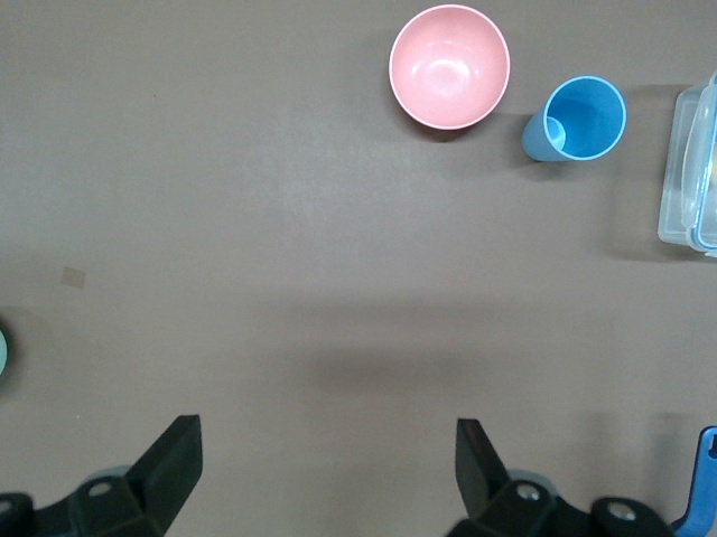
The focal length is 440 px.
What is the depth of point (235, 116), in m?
0.546
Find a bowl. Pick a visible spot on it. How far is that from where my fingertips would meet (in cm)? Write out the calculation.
Where the fingertips would meet: pixel (332, 427), depth ≈ 16.4 cm
Bowl: pixel (449, 64), depth ≈ 51.9 cm
Forward = object depth - fingertip depth = 51.9 - 16.4 = 35.5 cm
Right of the fingertips ≈ 11.7 cm
Down from the fingertips ≈ -30.8 cm
Total distance = sqrt(forward^2 + right^2 + down^2) = sqrt(35.5^2 + 11.7^2 + (-30.8)^2) = 48.4 cm
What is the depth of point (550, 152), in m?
0.462
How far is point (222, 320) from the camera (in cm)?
57.3
